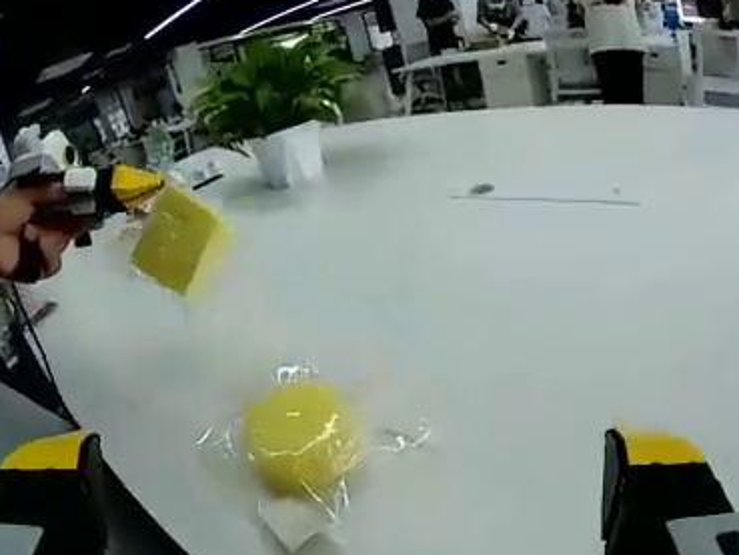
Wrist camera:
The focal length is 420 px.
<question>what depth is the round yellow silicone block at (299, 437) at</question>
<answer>That's 26.4 cm.</answer>
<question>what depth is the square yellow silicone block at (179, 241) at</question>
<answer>That's 34.4 cm.</answer>
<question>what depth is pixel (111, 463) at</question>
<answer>That's 31.5 cm.</answer>
